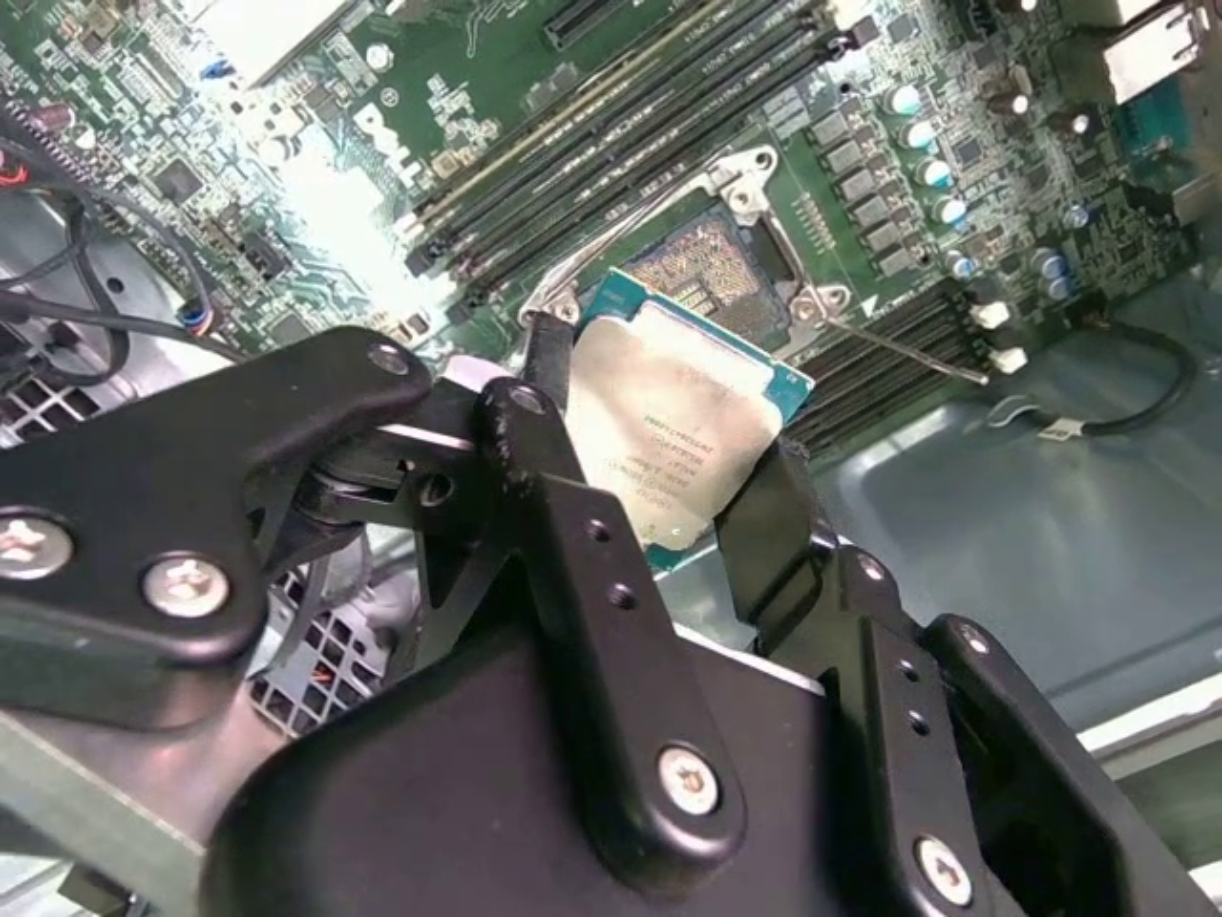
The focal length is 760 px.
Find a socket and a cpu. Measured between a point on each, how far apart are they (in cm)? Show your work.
Socket: pixel (716, 258), depth ≈ 26.2 cm
Cpu: pixel (674, 428), depth ≈ 14.3 cm
Gap across the image ≈ 6.8 cm
Depth gap = 26.2 - 14.3 = 11.9 cm
Distance = √(gap across the image² + depth gap²) = √(6.8² + 11.9²) = 13.7 cm
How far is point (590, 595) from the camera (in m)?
0.076
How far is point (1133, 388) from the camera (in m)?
0.247
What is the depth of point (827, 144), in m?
0.245
